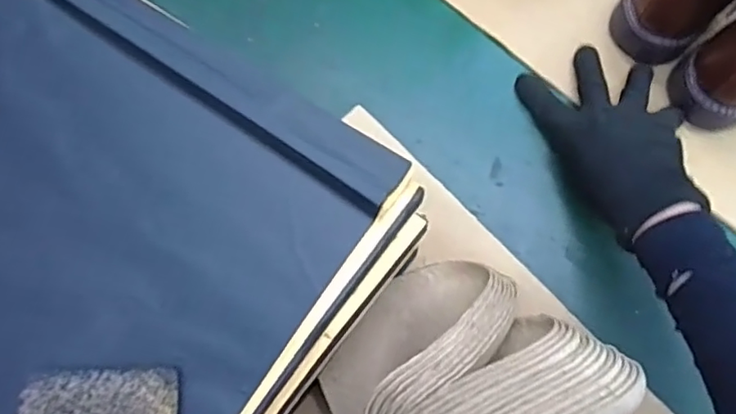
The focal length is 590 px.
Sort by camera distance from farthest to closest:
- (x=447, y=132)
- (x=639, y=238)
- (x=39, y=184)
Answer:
(x=447, y=132)
(x=639, y=238)
(x=39, y=184)

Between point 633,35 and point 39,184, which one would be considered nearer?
point 39,184

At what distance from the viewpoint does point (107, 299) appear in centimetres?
29.3

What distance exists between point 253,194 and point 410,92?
24.5 cm

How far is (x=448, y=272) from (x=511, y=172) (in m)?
0.121

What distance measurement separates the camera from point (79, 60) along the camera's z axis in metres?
0.315

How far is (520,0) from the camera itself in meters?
0.500

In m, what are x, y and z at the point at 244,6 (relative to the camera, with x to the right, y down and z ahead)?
(-0.104, -0.172, 0.510)

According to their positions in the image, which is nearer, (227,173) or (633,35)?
(227,173)

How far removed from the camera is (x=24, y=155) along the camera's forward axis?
312 millimetres

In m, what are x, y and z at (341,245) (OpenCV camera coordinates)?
(-0.012, 0.019, 0.285)

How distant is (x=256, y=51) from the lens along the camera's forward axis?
50.0 cm

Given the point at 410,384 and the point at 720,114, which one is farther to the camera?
the point at 720,114

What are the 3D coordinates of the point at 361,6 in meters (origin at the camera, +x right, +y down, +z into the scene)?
(-0.005, -0.175, 0.513)

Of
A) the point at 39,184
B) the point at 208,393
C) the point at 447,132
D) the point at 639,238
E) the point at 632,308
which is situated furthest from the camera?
the point at 447,132

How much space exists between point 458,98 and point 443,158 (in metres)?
0.055

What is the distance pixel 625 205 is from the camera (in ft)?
1.255

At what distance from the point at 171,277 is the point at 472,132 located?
0.284m

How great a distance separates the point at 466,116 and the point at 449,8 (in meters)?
0.099

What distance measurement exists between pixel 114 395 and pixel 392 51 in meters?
0.343

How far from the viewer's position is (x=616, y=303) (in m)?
0.441

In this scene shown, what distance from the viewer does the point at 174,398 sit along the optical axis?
276mm

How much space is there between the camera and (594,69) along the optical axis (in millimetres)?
465
